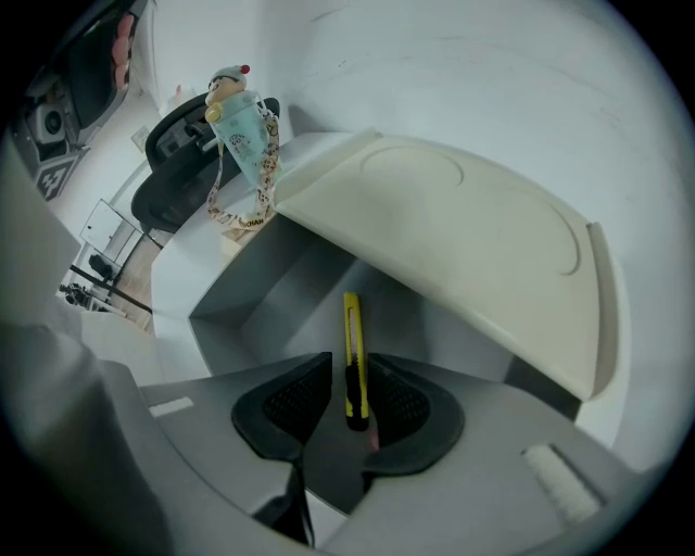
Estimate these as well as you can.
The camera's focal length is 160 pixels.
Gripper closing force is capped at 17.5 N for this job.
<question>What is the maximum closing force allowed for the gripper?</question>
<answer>17.5 N</answer>
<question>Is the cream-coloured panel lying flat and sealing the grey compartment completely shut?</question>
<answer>No, it's open.</answer>
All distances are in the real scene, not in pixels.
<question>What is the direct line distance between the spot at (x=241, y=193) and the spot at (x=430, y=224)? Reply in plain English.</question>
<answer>Around 363 millimetres, point to point.</answer>
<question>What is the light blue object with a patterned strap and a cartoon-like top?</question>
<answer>It looks like a drink bottle with a carrying strap.</answer>
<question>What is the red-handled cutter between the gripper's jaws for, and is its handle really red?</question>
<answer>The cutter's handle is actually yellow, not red, and it looks like a utility knife for cutting.</answer>
